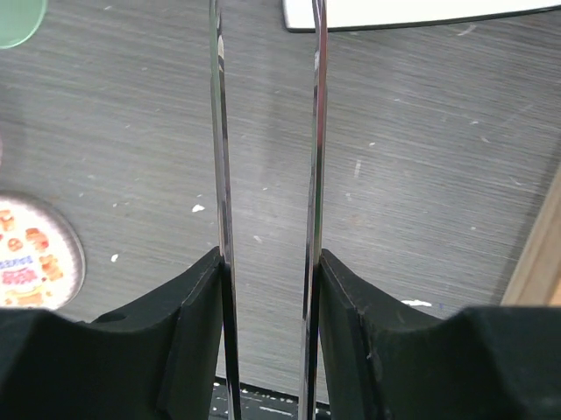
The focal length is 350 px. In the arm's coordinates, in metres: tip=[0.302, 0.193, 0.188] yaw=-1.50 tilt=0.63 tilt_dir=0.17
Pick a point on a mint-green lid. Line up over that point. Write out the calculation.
Mint-green lid: pixel (20, 15)
Where the gripper would land: (286, 187)
Error right in the picture ≈ -0.224 m
Error up in the picture ≈ 0.146 m
Picture right, in the arm's axes = (cos(yaw), sin(yaw)) = (cos(-1.50), sin(-1.50)) = (0.071, -0.997)
Picture up, in the arm's axes = (-sin(yaw), cos(yaw)) = (0.997, 0.071)
Move = error right · picture right + error up · picture up = -0.224 · (0.071, -0.997) + 0.146 · (0.997, 0.071) = (0.130, 0.234) m
Goal = tip + move = (0.302, 0.193) + (0.130, 0.234) = (0.432, 0.427) m
Distance to move = √(0.130² + 0.234²) = 0.268 m
Lined up before the move (within 0.02 m)? 0.268 ≥ 0.02, so no
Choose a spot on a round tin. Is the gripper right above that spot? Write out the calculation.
Round tin: pixel (41, 253)
Where the gripper would land: (286, 187)
Error right in the picture ≈ -0.244 m
Error up in the picture ≈ -0.067 m
Picture right, in the arm's axes = (cos(yaw), sin(yaw)) = (cos(-1.50), sin(-1.50)) = (0.071, -0.997)
Picture up, in the arm's axes = (-sin(yaw), cos(yaw)) = (0.997, 0.071)
Move = error right · picture right + error up · picture up = -0.244 · (0.071, -0.997) + (-0.067) · (0.997, 0.071) = (-0.084, 0.239) m
Goal = tip + move = (0.302, 0.193) + (-0.084, 0.239) = (0.218, 0.432) m
Distance to move = √((-0.084)² + 0.239²) = 0.253 m
Lined up (within 0.02 m)? 0.253 ≥ 0.02, so no
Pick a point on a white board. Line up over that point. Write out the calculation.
White board: pixel (345, 13)
Where the gripper would land: (286, 187)
Error right in the picture ≈ 0.044 m
Error up in the picture ≈ 0.137 m
Picture right, in the arm's axes = (cos(yaw), sin(yaw)) = (cos(-1.50), sin(-1.50)) = (0.071, -0.997)
Picture up, in the arm's axes = (-sin(yaw), cos(yaw)) = (0.997, 0.071)
Move = error right · picture right + error up · picture up = 0.044 · (0.071, -0.997) + 0.137 · (0.997, 0.071) = (0.140, -0.034) m
Goal = tip + move = (0.302, 0.193) + (0.140, -0.034) = (0.442, 0.159) m
Distance to move = √(0.140² + (-0.034)²) = 0.144 m
Lined up before the move (within 0.02 m)? 0.144 ≥ 0.02, so no
